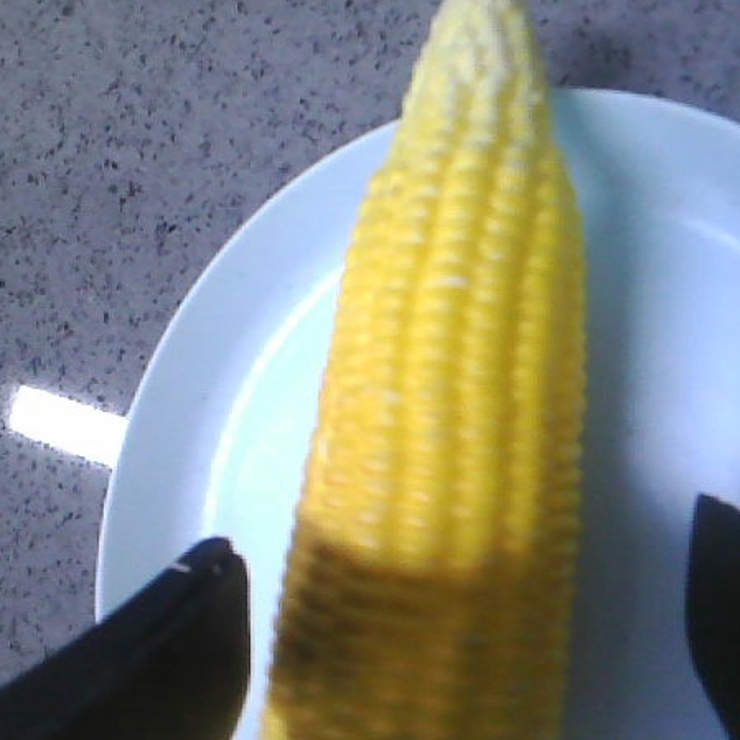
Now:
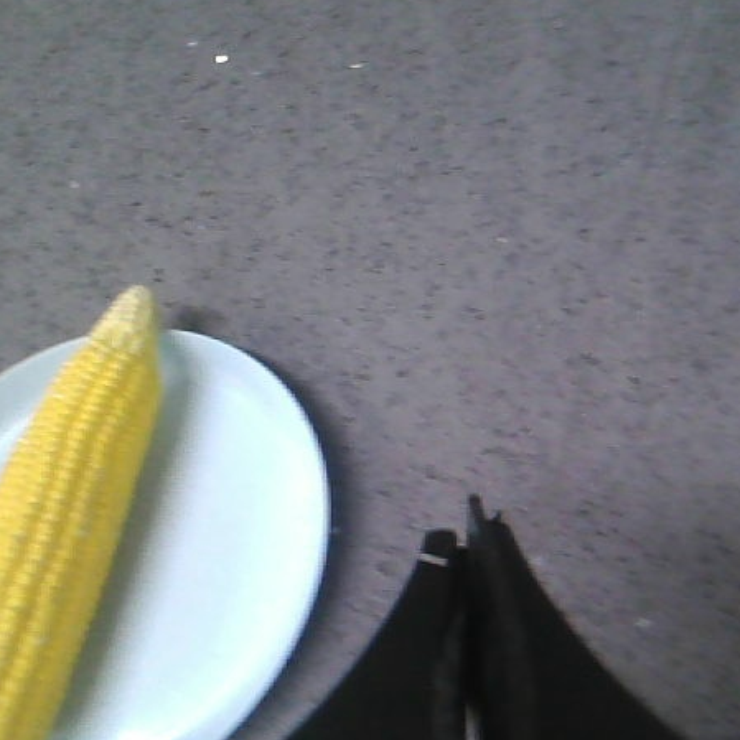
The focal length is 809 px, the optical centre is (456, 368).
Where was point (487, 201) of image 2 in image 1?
out of view
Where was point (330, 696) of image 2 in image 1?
on the gripper
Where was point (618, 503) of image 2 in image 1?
out of view
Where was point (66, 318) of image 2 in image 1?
[329, 107]
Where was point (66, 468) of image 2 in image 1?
[392, 451]
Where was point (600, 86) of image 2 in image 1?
out of view
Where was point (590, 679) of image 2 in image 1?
on the gripper
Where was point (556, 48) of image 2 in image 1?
out of view
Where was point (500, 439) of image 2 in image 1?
out of view
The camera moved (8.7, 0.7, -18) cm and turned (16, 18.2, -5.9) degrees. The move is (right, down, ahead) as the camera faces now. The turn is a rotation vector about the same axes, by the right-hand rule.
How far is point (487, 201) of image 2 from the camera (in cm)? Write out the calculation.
In image 1: out of view, so can't triangulate
Estimated depth: about 37.2 cm
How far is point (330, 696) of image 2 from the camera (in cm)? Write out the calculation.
In image 1: it moves with the camera, so can't triangulate
Estimated depth: about 7.4 cm
